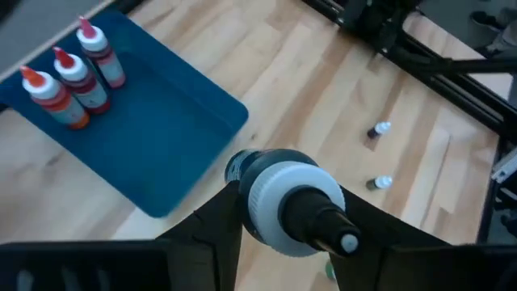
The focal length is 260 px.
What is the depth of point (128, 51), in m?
0.423
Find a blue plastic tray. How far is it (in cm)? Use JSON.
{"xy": [149, 145], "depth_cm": 38.5}
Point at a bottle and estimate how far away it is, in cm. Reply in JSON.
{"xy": [81, 83], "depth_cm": 31.1}
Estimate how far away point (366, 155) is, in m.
0.464
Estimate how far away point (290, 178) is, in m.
0.080
